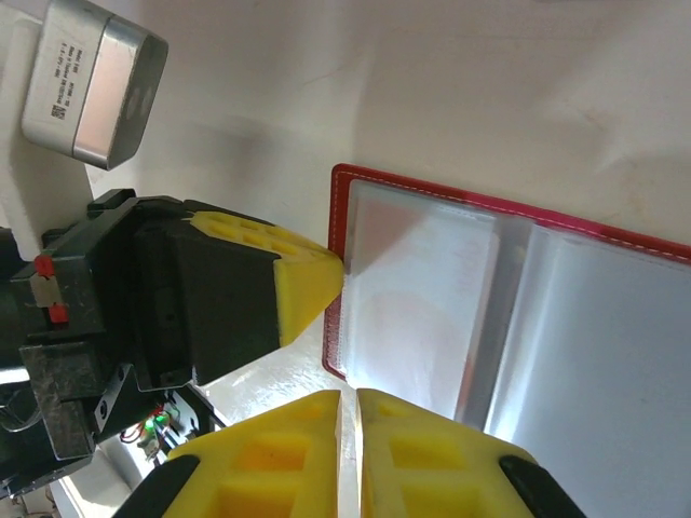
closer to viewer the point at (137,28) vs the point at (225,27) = the point at (137,28)
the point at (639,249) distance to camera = 11 cm
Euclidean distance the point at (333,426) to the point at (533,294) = 8 cm
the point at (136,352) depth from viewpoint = 15 cm
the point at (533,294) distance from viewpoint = 13 cm
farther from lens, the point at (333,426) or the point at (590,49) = the point at (590,49)
